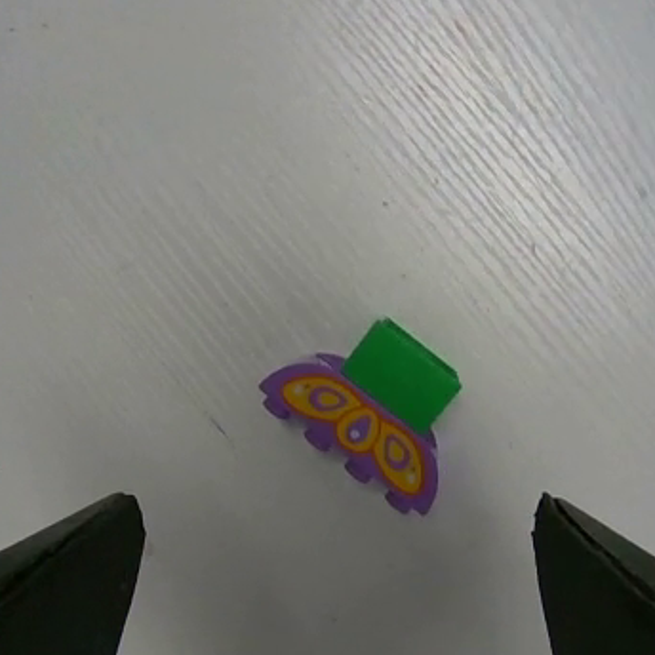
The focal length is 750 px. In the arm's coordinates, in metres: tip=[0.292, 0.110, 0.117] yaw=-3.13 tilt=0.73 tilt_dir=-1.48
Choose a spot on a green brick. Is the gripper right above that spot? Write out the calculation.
Green brick: pixel (391, 366)
Going straight down, the gripper lands at: (365, 447)
Offset right in the picture ≈ 0.007 m
Offset up in the picture ≈ 0.024 m
Picture right, in the arm's axes = (cos(yaw), sin(yaw)) = (cos(-3.13), sin(-3.13)) = (-1.000, -0.012)
Picture up, in the arm's axes = (-sin(yaw), cos(yaw)) = (0.012, -1.000)
Move = offset right * picture right + offset up * picture up = 0.007 * (-1.000, -0.012) + 0.024 * (0.012, -1.000) = (-0.007, -0.024) m
New position = tip + move = (0.292, 0.110) + (-0.007, -0.024) = (0.285, 0.086) m
Distance to move = sqrt((-0.007)^2 + (-0.024)^2) = 0.025 m
Lined up (within 0.02 m)? 0.025 >= 0.02, so no
